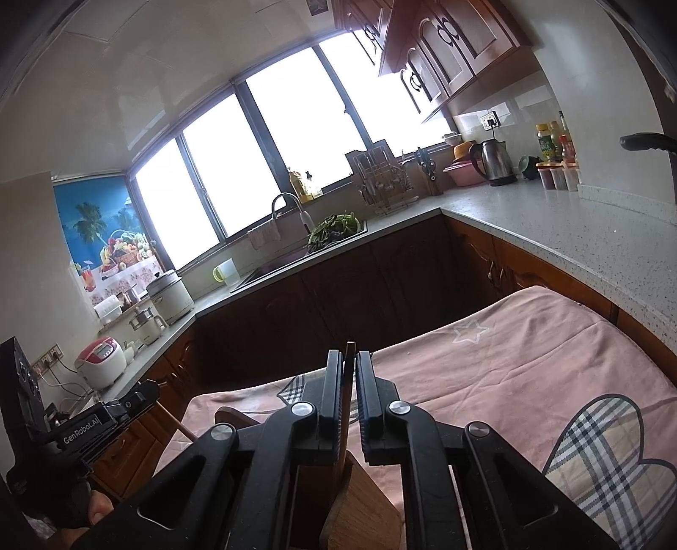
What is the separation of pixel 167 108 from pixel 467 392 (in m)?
2.355

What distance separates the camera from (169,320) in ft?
4.461

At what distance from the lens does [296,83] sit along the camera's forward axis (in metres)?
1.464

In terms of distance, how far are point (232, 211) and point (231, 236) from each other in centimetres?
20.1

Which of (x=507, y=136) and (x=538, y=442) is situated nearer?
(x=538, y=442)

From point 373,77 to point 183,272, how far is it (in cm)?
215.6

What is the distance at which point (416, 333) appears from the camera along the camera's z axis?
1295 mm

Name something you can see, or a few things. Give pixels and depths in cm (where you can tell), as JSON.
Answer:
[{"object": "dark chopstick", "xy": [346, 402]}, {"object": "grey counter", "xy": [550, 229], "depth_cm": 42.2}]

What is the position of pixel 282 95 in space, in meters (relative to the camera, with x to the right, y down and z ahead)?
(-0.464, -1.452, 1.508)

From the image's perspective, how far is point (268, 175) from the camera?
1751 millimetres

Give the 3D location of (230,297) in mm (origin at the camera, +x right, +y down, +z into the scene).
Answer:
(-599, 36, 1283)

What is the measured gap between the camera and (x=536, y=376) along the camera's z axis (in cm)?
23.7

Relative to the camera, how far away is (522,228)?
49.6 cm

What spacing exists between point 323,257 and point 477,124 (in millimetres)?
1255

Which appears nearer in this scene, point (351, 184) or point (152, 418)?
point (152, 418)

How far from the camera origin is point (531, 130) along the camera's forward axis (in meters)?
0.759

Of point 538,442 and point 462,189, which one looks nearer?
point 538,442

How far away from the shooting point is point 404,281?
3.908ft
